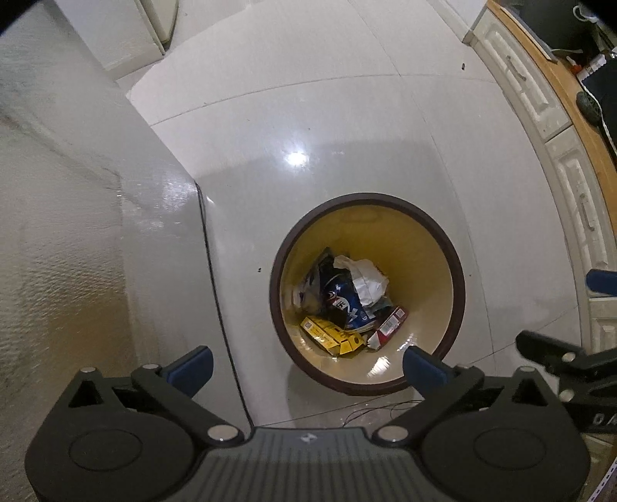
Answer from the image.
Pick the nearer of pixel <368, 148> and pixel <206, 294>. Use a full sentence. Pixel <368, 148> and pixel <206, 294> differ in depth, and the closer of them is pixel <206, 294>.
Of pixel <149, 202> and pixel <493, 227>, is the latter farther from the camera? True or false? true
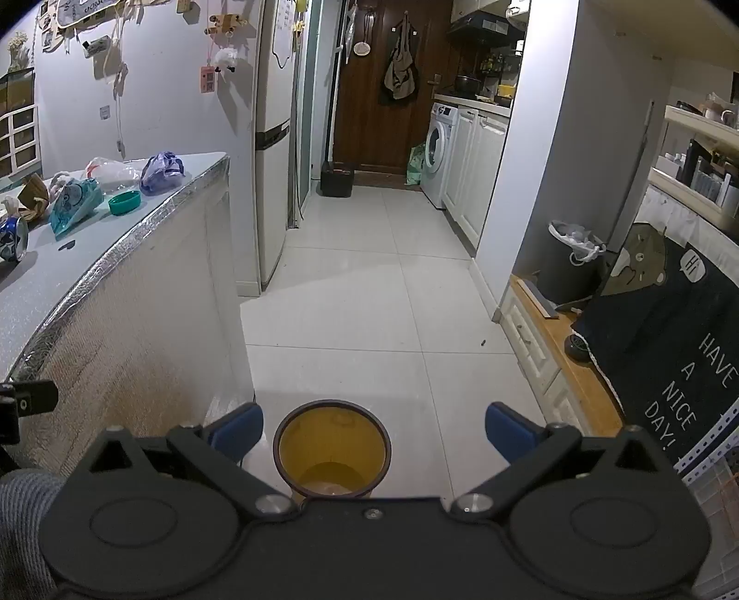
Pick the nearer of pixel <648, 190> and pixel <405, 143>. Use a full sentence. Pixel <648, 190> and pixel <405, 143> differ in depth, and the closer of them is pixel <648, 190>.
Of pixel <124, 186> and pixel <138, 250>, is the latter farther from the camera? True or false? false
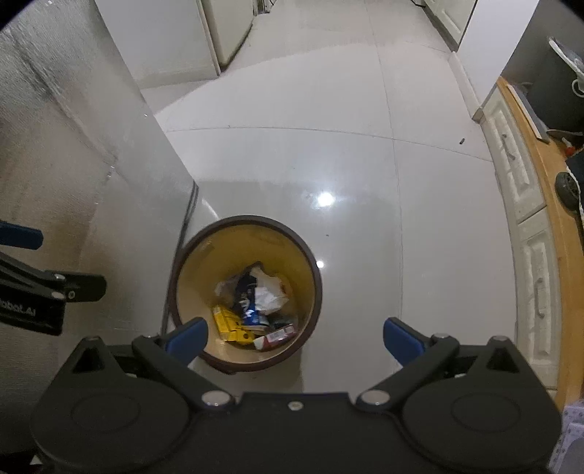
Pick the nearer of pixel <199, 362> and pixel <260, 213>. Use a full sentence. Pixel <199, 362> and pixel <260, 213> differ in depth, and the closer of them is pixel <199, 362>.
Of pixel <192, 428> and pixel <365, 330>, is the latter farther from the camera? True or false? true
